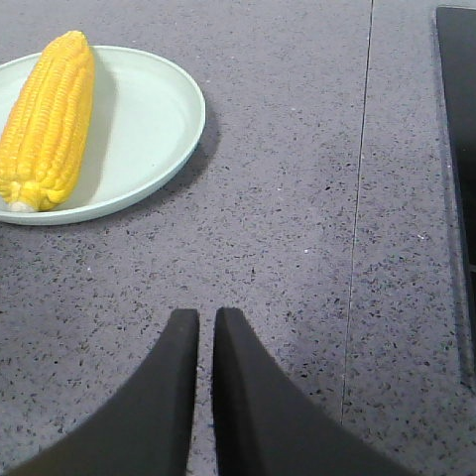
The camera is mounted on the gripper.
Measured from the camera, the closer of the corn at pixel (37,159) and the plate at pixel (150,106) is the corn.
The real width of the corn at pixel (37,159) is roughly 4.9cm.
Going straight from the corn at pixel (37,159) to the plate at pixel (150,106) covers 12.2cm.
